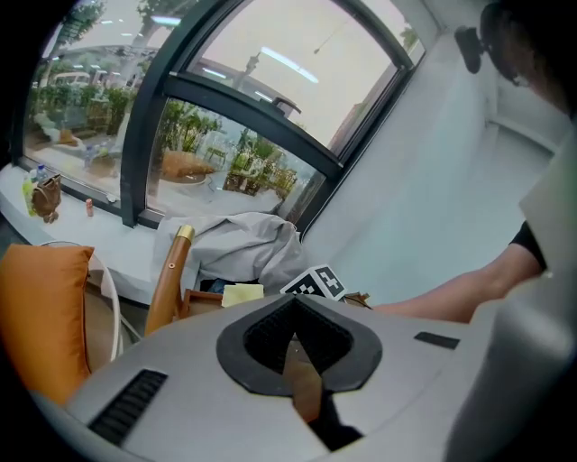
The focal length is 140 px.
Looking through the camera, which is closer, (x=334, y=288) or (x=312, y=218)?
(x=334, y=288)

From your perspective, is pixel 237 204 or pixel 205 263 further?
pixel 237 204

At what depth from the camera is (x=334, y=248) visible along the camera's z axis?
0.61m

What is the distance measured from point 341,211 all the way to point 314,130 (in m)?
0.40

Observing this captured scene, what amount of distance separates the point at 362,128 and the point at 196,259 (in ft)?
3.08

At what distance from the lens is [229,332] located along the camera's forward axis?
5.3 cm

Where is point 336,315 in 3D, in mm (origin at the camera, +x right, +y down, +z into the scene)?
(28, 51, 71)

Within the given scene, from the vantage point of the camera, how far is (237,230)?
59.0 cm

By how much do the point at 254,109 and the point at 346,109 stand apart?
420 millimetres

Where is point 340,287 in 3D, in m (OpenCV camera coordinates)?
(0.084, 0.098, 0.211)

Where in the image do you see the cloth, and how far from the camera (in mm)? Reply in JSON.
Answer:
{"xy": [241, 294], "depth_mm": 274}

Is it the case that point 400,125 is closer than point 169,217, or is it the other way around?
point 400,125

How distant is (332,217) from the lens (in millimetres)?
660

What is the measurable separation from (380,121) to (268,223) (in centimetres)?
75.1

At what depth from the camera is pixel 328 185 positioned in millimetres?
690

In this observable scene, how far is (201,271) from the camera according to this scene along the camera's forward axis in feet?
1.59

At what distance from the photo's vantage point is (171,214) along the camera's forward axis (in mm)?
591

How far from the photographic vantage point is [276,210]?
94.0 centimetres
